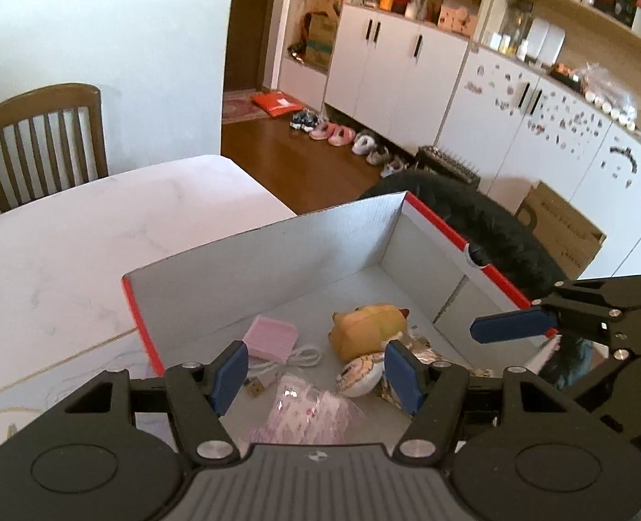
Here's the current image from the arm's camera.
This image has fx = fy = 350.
Which is at less depth: the wooden chair @ (39, 141) or the small white plush @ (360, 375)?

small white plush

Does the white table @ (67, 253) lie farther from the camera than the dark coat @ (481, 225)?

no

Camera-to-yellow plush toy @ (366, 329) range, in cm? Digits only.

29.0

What's the distance from my viewpoint to the red-edged cardboard box @ (274, 253), in cm? Digits only.

29.1

Estimate the true distance between the small white plush @ (360, 375) and the yellow plush toy @ (366, 329). I need it in cm. Digits only.

4.7

Give the depth of the pink printed packet @ (306, 411) relative to the camera. I need it in cm. Digits only.

22.9

What's the z-distance of the cardboard carton @ (560, 230) from the camera, in cm? Digits only.

128.6

How far does the camera sit from point (318, 325), in cm? Digits only.

34.0

